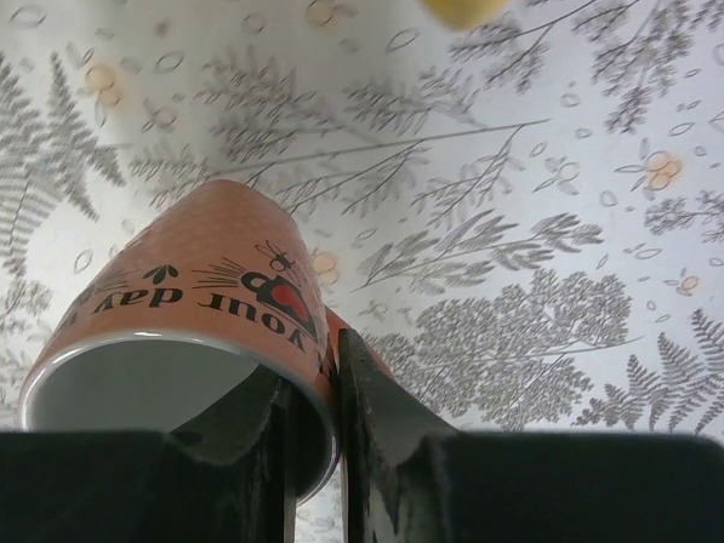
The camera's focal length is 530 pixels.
depth of pixel (509,196) relative to pixel (43,97), how much more
(Unit: millimetres) Format: JSON
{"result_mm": 47}
For this image, determine the depth of pixel (637,278). (Unit: millimetres) Format: JSON
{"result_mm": 253}
Give the depth of pixel (431,295) relative to the camera. (Unit: millimetres) Format: JSON
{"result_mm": 242}
Can you estimate how far pixel (4,255) is from pixel (431,295)? (Unit: millimetres) Format: JSON
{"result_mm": 182}
how far away is pixel (244,147) from the camera in this shot
(Unit: millimetres) Format: JSON
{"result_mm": 193}
Not the pixel distance, the real one: how far is pixel (144,211) from pixel (43,97)? (Unit: millimetres) Format: JSON
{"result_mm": 52}
